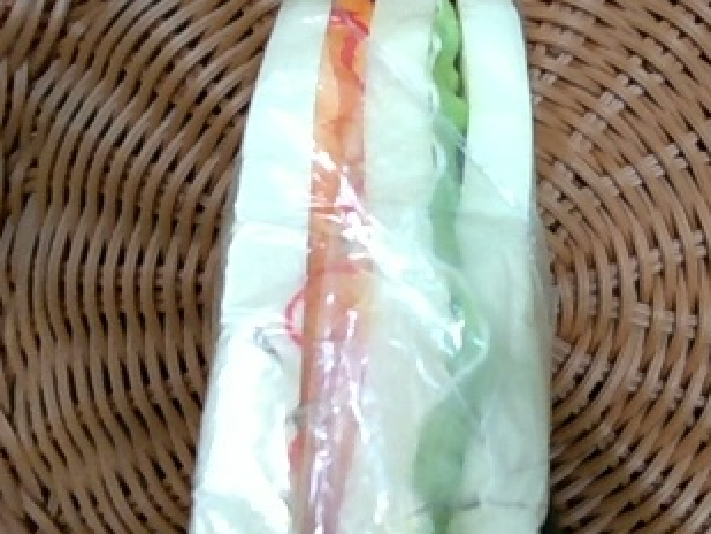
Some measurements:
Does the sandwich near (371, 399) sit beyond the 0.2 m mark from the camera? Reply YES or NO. NO
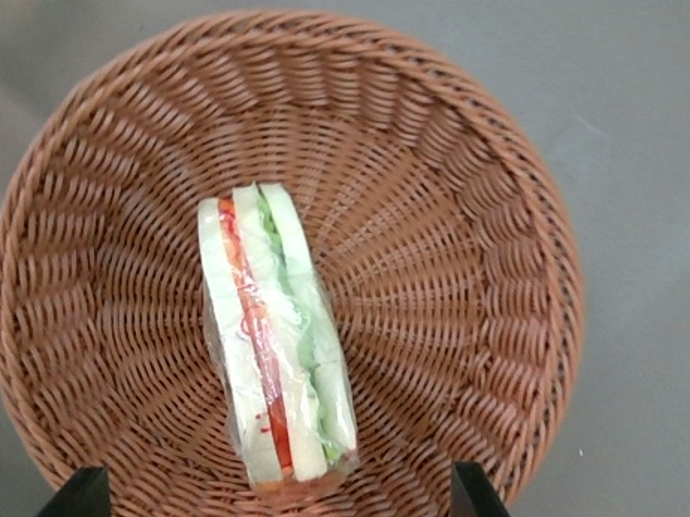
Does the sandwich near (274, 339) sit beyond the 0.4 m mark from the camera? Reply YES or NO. NO
